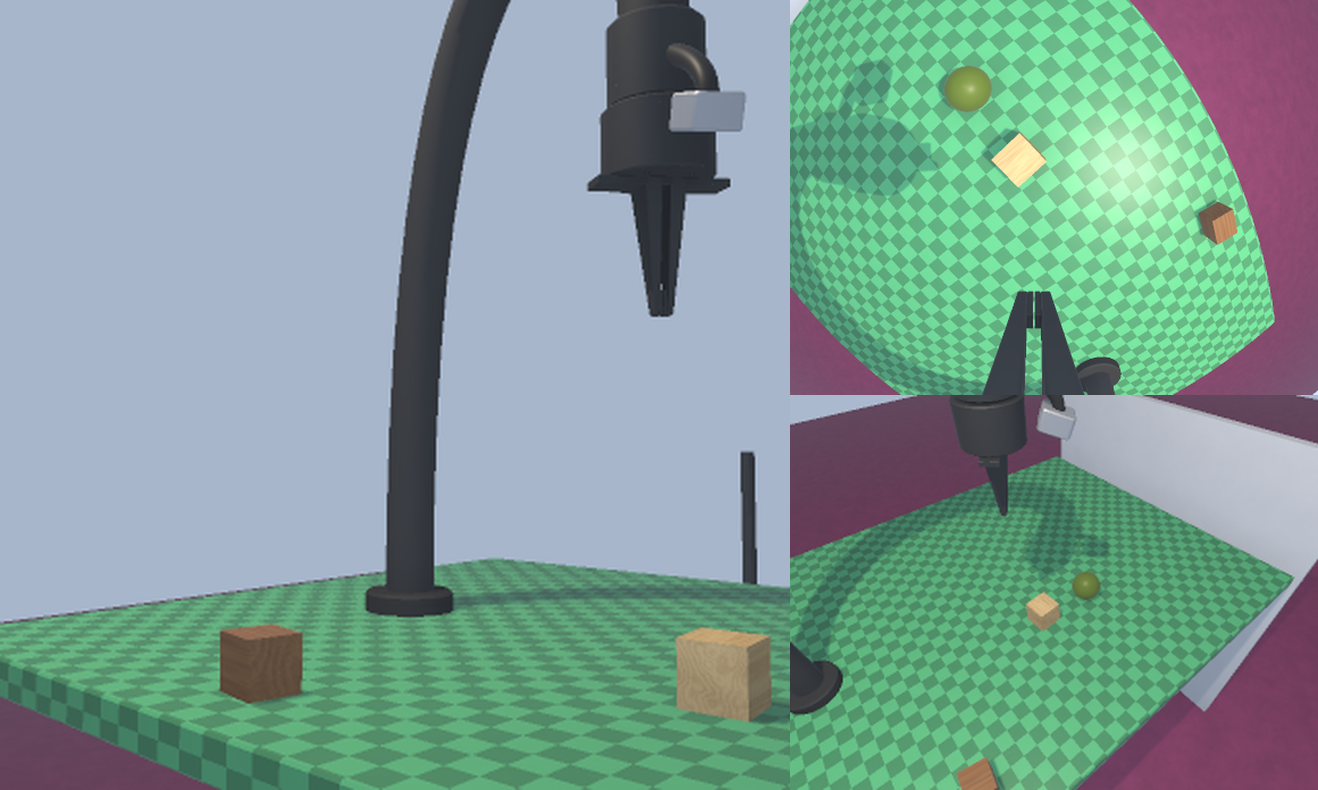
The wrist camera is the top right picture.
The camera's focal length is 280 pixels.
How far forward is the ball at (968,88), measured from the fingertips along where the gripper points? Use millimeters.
About 197mm.
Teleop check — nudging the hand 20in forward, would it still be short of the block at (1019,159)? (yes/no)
No
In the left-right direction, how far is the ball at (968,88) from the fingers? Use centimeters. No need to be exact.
7cm left to line up with the ball at (968,88).
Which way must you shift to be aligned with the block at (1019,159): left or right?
Going by the photo, left.
